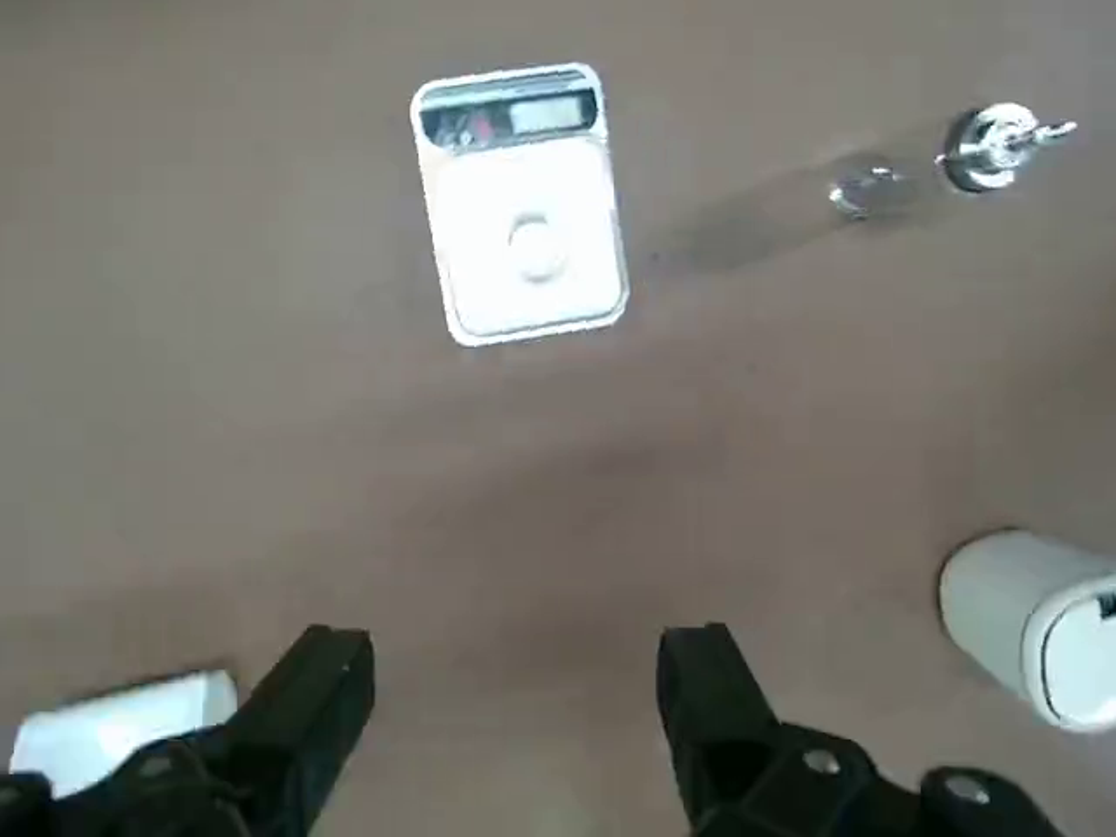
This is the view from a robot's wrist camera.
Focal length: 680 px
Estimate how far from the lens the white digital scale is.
20.8 inches.
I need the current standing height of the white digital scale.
1.0 inches.
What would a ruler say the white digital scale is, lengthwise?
8.1 inches.
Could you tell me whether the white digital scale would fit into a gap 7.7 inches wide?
Yes.
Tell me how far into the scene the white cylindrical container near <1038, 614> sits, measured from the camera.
21.1 inches.
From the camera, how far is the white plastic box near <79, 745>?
22.6 inches.
